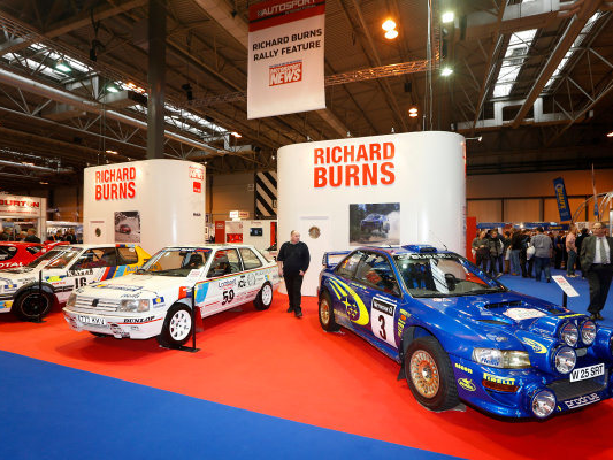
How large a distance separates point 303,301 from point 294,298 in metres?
1.23

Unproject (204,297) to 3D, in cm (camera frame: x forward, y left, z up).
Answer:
(491, 148, -98)

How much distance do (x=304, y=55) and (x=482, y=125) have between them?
11.8m

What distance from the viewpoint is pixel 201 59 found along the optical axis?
10.1 metres

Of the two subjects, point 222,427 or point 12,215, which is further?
point 12,215

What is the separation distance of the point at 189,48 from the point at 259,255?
6899mm

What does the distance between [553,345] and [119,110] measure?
14576 millimetres

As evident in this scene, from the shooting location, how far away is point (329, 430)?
8.54 feet

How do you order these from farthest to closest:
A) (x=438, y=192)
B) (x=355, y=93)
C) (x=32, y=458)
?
1. (x=355, y=93)
2. (x=438, y=192)
3. (x=32, y=458)

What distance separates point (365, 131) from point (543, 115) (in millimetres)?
8147

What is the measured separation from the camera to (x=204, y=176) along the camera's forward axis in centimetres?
1057

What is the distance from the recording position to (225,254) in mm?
5761

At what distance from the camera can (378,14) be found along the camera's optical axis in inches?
322

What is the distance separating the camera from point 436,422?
2.67 m

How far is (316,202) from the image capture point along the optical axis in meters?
7.56

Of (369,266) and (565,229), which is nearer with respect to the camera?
(369,266)

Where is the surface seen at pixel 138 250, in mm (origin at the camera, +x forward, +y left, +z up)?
(7268, 3574, -431)

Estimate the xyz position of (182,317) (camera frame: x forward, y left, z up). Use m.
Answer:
(4.56, 1.67, -1.19)

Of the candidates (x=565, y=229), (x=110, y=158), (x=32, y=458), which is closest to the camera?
(x=32, y=458)

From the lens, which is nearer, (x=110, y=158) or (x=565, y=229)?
(x=565, y=229)

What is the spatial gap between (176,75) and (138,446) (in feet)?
39.9

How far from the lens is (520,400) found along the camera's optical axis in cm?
220

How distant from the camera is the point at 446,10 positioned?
6197mm
